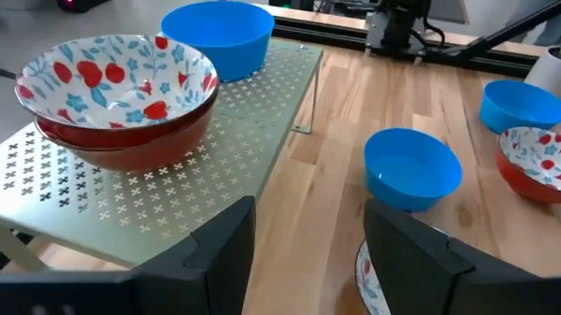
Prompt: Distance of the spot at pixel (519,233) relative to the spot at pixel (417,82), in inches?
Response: 13.4 in.

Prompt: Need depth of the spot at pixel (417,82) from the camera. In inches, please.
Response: 23.4 in.

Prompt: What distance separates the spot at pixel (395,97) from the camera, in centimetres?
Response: 55.6 cm.

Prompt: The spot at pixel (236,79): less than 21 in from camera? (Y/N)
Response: Y.

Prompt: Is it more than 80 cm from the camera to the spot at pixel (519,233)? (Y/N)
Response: N.

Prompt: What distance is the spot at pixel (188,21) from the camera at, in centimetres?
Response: 35.5 cm.

